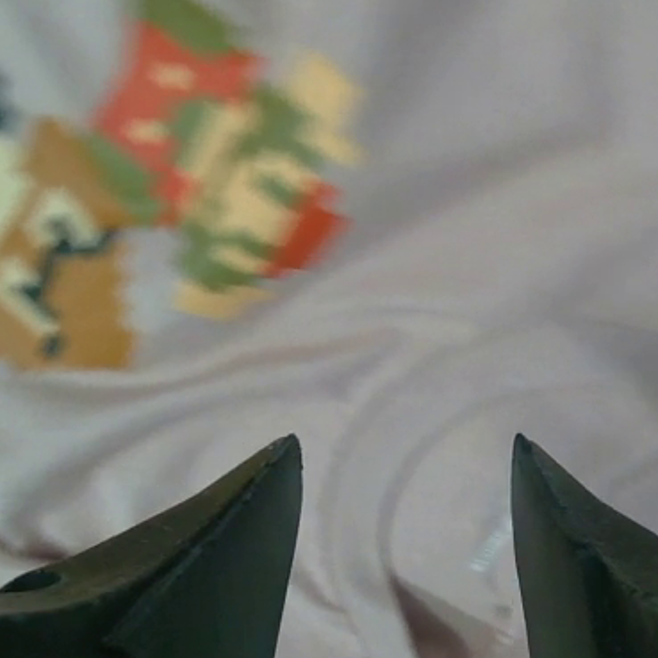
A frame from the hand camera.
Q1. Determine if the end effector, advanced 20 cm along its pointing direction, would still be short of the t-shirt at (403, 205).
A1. nope

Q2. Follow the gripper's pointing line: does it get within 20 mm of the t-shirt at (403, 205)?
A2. yep

